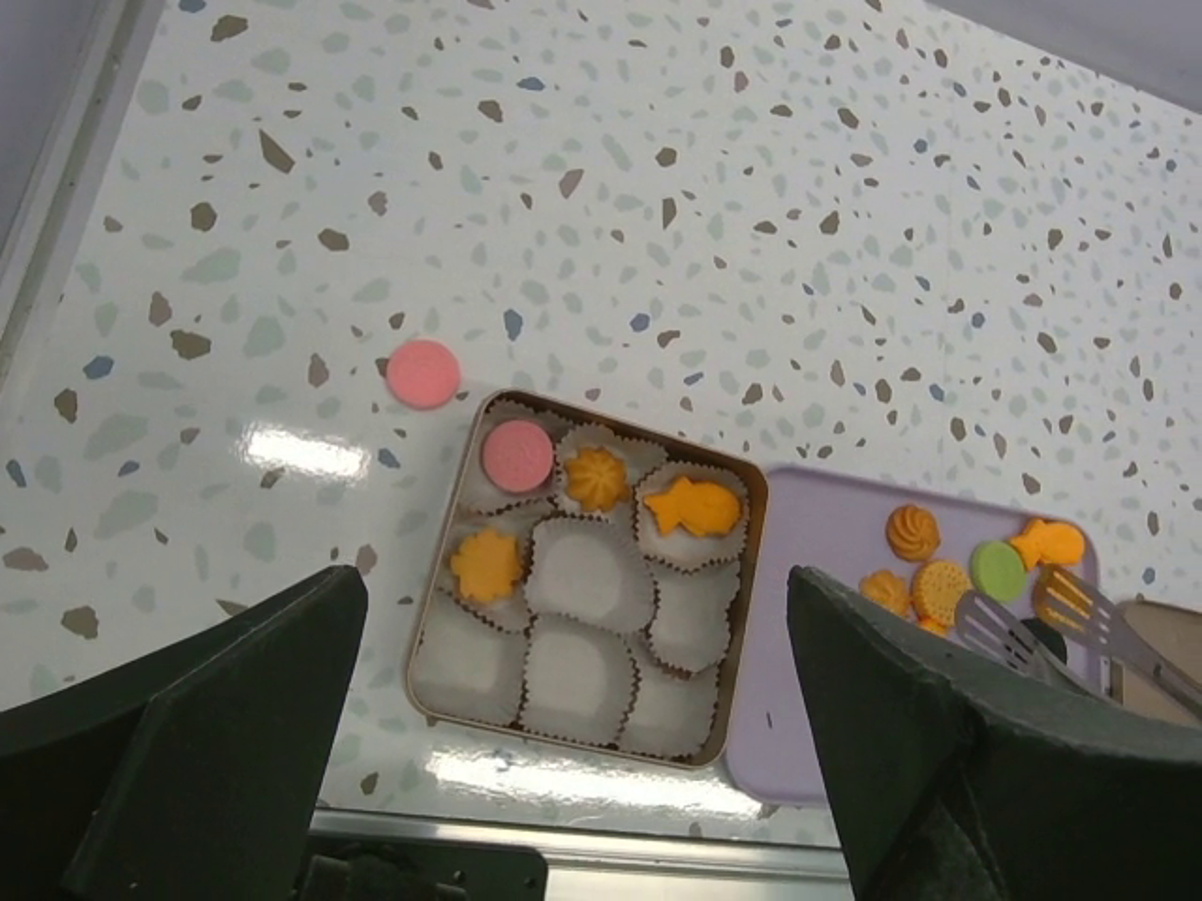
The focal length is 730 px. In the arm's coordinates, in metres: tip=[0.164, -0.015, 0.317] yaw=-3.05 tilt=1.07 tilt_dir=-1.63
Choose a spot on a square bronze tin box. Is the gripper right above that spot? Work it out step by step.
Square bronze tin box: pixel (429, 620)
Spot straight below the gripper: (460, 600)
Error right in the picture ≈ -0.017 m
Error up in the picture ≈ -0.011 m
Picture right, in the arm's axes = (cos(yaw), sin(yaw)) = (cos(-3.05), sin(-3.05)) = (-0.996, -0.091)
Picture up, in the arm's axes = (-sin(yaw), cos(yaw)) = (0.091, -0.996)
Move = error right × picture right + error up × picture up = -0.017 × (-0.996, -0.091) + (-0.011) × (0.091, -0.996) = (0.016, 0.013) m
Goal = tip + move = (0.164, -0.015) + (0.016, 0.013) = (0.180, -0.002) m
Distance to move = √(0.016² + 0.013²) = 0.021 m
Lined up (within 0.02 m)? 0.021 ≥ 0.02, so no
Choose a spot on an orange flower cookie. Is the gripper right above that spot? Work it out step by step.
Orange flower cookie: pixel (487, 562)
Spot straight below the gripper: (460, 600)
Error right in the picture ≈ 0.014 m
Error up in the picture ≈ 0.022 m
Picture right, in the arm's axes = (cos(yaw), sin(yaw)) = (cos(-3.05), sin(-3.05)) = (-0.996, -0.091)
Picture up, in the arm's axes = (-sin(yaw), cos(yaw)) = (0.091, -0.996)
Move = error right × picture right + error up × picture up = 0.014 × (-0.996, -0.091) + 0.022 × (0.091, -0.996) = (-0.012, -0.023) m
Goal = tip + move = (0.164, -0.015) + (-0.012, -0.023) = (0.152, -0.038) m
Distance to move = √((-0.012)² + (-0.023)²) = 0.026 m
Lined up (within 0.02 m)? 0.026 ≥ 0.02, so no
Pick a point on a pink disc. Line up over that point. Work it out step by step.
Pink disc: pixel (515, 451)
Spot straight below the gripper: (460, 600)
Error right in the picture ≈ 0.028 m
Error up in the picture ≈ 0.089 m
Picture right, in the arm's axes = (cos(yaw), sin(yaw)) = (cos(-3.05), sin(-3.05)) = (-0.996, -0.091)
Picture up, in the arm's axes = (-sin(yaw), cos(yaw)) = (0.091, -0.996)
Move = error right × picture right + error up × picture up = 0.028 × (-0.996, -0.091) + 0.089 × (0.091, -0.996) = (-0.020, -0.091) m
Goal = tip + move = (0.164, -0.015) + (-0.020, -0.091) = (0.144, -0.106) m
Distance to move = √((-0.020)² + (-0.091)²) = 0.093 m
Lined up to begin with (within 0.02 m)? 0.093 ≥ 0.02, so no
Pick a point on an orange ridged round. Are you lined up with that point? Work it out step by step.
Orange ridged round: pixel (596, 477)
Spot straight below the gripper: (460, 600)
Error right in the picture ≈ 0.080 m
Error up in the picture ≈ 0.076 m
Picture right, in the arm's axes = (cos(yaw), sin(yaw)) = (cos(-3.05), sin(-3.05)) = (-0.996, -0.091)
Picture up, in the arm's axes = (-sin(yaw), cos(yaw)) = (0.091, -0.996)
Move = error right × picture right + error up × picture up = 0.080 × (-0.996, -0.091) + 0.076 × (0.091, -0.996) = (-0.073, -0.083) m
Goal = tip + move = (0.164, -0.015) + (-0.073, -0.083) = (0.091, -0.098) m
Distance to move = √((-0.073)² + (-0.083)²) = 0.111 m
Lined up (within 0.02 m)? 0.111 ≥ 0.02, so no
